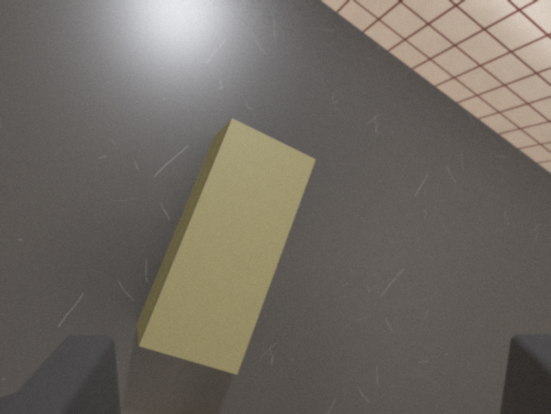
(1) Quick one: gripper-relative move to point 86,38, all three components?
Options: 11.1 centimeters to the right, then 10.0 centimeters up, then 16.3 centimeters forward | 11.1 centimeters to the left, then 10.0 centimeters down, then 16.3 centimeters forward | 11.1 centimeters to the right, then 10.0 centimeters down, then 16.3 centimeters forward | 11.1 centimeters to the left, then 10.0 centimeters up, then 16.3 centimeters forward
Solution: 11.1 centimeters to the left, then 10.0 centimeters up, then 16.3 centimeters forward
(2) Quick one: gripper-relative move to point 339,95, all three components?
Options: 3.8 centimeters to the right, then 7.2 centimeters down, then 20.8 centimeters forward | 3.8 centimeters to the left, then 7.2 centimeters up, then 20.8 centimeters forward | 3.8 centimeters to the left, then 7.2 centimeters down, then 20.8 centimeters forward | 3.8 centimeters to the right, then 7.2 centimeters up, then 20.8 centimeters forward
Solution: 3.8 centimeters to the right, then 7.2 centimeters up, then 20.8 centimeters forward
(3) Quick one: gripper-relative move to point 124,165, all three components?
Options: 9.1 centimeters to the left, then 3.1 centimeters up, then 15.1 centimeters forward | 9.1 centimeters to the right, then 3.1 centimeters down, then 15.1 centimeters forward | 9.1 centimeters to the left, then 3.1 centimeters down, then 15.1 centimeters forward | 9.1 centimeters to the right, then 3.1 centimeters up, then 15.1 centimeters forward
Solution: 9.1 centimeters to the left, then 3.1 centimeters up, then 15.1 centimeters forward
